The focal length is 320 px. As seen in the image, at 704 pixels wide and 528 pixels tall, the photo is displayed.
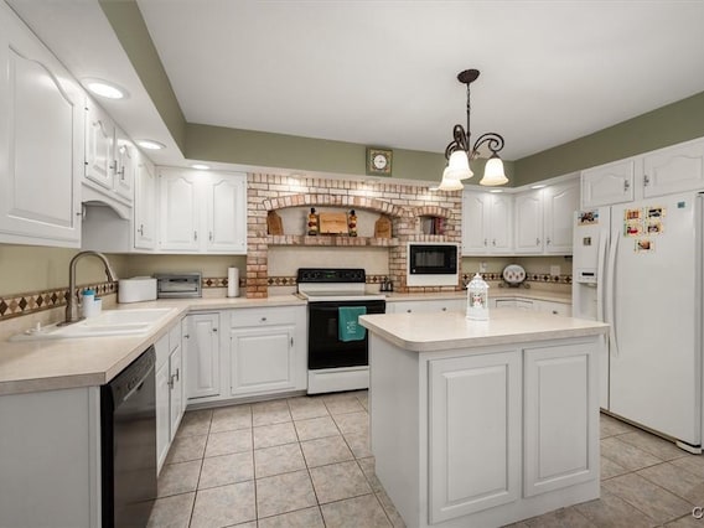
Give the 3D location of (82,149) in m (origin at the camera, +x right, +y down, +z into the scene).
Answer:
(-1.33, -0.56, 1.56)

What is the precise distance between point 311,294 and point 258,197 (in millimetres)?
1146

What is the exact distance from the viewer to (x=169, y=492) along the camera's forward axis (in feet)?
5.86

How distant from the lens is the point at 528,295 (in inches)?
146

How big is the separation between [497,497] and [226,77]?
289 cm

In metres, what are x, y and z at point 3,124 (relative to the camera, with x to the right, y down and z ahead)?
(-1.15, -0.46, 1.04)

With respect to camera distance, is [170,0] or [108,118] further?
[108,118]

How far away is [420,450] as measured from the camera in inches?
56.5

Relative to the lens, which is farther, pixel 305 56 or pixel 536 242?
pixel 536 242

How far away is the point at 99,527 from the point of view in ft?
3.71

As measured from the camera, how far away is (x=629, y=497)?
5.91ft

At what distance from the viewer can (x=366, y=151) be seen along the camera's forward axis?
339 cm

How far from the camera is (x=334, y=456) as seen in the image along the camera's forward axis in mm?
2144

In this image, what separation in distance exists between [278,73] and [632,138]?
2.92m

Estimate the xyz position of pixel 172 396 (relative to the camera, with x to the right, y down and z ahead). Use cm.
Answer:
(-121, 89, 214)

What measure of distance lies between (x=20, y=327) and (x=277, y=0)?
6.68 feet

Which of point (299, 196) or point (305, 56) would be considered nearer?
point (305, 56)

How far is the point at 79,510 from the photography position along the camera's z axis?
1103 mm

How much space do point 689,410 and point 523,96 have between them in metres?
2.46

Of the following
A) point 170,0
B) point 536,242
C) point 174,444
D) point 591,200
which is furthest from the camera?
point 536,242

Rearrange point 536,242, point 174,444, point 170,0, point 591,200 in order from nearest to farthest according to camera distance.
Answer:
point 170,0 → point 174,444 → point 591,200 → point 536,242

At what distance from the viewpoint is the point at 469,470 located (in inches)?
59.5

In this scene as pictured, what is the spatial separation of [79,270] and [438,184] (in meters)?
3.42
